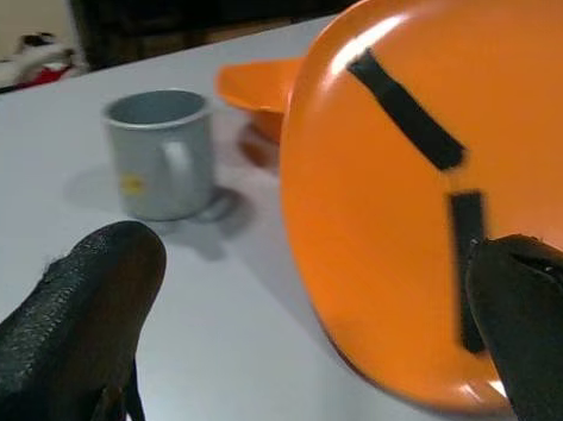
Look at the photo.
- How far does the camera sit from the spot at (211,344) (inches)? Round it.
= 10
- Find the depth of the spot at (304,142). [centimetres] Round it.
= 27
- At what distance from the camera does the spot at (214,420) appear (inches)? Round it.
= 9
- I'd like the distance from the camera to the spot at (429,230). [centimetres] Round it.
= 24
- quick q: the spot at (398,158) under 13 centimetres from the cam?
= No
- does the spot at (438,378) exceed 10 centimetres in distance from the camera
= Yes
